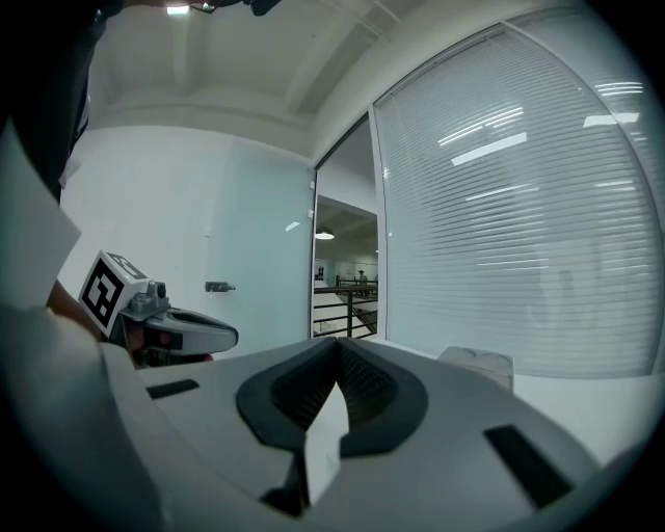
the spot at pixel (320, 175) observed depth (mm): 1645
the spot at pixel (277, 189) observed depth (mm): 1331
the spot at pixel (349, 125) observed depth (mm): 1030
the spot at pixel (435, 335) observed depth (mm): 492
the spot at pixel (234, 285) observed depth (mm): 1082
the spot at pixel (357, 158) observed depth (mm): 1740
